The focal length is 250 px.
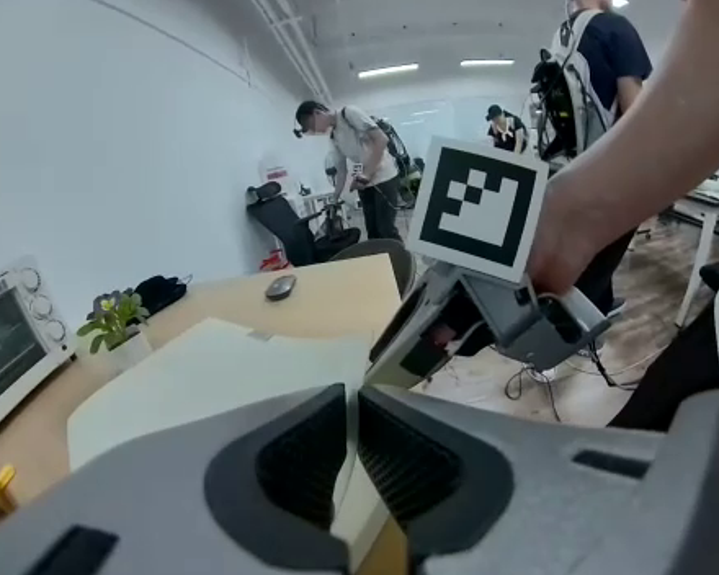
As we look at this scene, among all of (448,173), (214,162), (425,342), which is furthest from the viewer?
(214,162)

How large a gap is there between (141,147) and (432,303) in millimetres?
1405

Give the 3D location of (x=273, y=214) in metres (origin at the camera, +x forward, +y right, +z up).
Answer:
(2.006, -0.748, 0.632)

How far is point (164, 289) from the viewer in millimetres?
611

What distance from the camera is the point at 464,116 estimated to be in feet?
13.828

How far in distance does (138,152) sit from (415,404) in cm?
140.2

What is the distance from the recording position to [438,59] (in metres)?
3.608

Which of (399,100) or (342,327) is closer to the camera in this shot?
(342,327)

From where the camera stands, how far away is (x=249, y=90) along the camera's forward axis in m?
1.882

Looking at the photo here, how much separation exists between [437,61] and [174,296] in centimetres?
582.6

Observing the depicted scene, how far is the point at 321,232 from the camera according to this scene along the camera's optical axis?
2.222 meters

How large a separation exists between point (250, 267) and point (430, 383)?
4.947 feet

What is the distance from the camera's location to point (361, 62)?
3720 millimetres

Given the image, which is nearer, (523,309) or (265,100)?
(523,309)

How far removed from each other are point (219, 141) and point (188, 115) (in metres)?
0.354

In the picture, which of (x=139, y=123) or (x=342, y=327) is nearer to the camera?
(x=342, y=327)

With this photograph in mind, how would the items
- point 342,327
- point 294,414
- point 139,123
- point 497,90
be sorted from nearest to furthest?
1. point 294,414
2. point 342,327
3. point 139,123
4. point 497,90

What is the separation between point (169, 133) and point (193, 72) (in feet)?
2.073

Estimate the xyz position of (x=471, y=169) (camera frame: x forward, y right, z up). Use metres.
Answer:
(0.109, 0.057, 0.058)

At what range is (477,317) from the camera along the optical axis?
0.145 metres

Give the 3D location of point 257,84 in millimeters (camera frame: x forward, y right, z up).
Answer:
(2052, -1110, 2231)

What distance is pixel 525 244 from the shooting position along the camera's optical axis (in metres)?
0.108

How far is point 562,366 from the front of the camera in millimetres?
965
